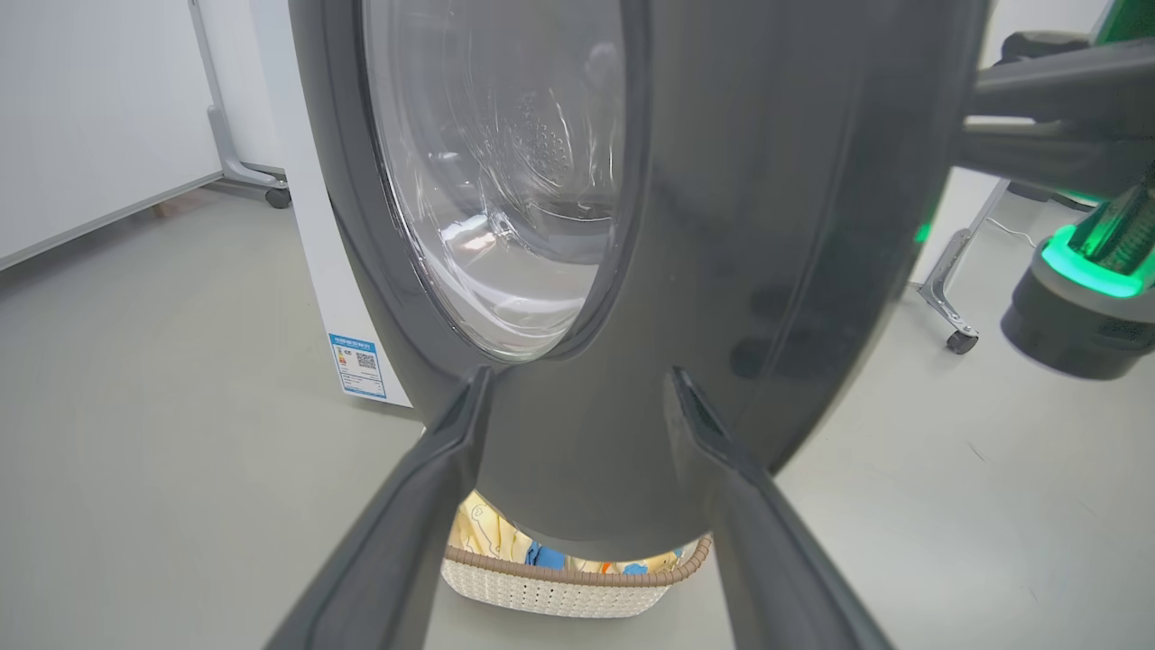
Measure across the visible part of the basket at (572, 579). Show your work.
Real size ~ 22.3 cm
Edge pixels: (449, 585), (690, 575)
Size in the image = sqrt((690 - 449)**2 + (585 - 575)**2) = 241 px
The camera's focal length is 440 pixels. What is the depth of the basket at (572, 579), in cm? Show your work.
Depth = focal length * real size / size in the image = 440 * 22.3 / 241 = 40.7 cm
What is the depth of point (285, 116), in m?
0.416
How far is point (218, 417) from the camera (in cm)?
60.7
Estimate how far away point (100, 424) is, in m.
0.572
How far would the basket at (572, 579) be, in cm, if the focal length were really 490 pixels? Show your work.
Depth = focal length * real size / size in the image = 490 * 22.3 / 241 = 45.3 cm
